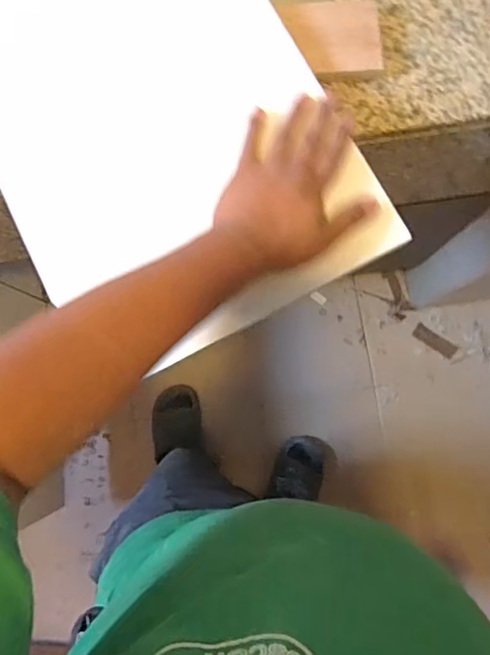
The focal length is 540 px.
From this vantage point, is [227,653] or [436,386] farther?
[436,386]

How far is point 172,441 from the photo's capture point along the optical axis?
1.326 m

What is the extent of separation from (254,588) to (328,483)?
1.087 meters

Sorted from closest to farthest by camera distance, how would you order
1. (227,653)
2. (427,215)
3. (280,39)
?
(227,653) → (280,39) → (427,215)

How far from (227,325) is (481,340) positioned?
1112mm

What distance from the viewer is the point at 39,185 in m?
0.499

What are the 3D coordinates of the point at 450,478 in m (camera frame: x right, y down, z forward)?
(0.522, 0.379, 1.397)

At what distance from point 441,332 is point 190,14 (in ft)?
3.547

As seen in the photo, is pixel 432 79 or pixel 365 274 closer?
pixel 432 79

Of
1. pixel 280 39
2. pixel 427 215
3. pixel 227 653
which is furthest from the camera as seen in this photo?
pixel 427 215

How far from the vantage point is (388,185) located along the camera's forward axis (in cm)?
66.3

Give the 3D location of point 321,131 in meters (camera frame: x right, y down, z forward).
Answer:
(0.069, -0.177, 0.470)

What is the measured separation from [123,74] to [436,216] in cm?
96.9

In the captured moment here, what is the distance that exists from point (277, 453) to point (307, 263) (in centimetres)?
99.3

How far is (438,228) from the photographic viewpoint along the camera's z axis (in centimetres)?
129.8

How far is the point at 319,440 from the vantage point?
134.6 centimetres

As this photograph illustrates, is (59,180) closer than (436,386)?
Yes

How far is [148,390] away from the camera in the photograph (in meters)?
1.367

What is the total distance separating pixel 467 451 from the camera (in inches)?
54.61

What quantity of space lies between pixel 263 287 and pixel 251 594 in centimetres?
23.3

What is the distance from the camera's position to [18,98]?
507 mm

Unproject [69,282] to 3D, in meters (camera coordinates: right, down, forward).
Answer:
(-0.158, -0.042, 0.481)

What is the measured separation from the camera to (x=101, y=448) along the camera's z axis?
137.9cm
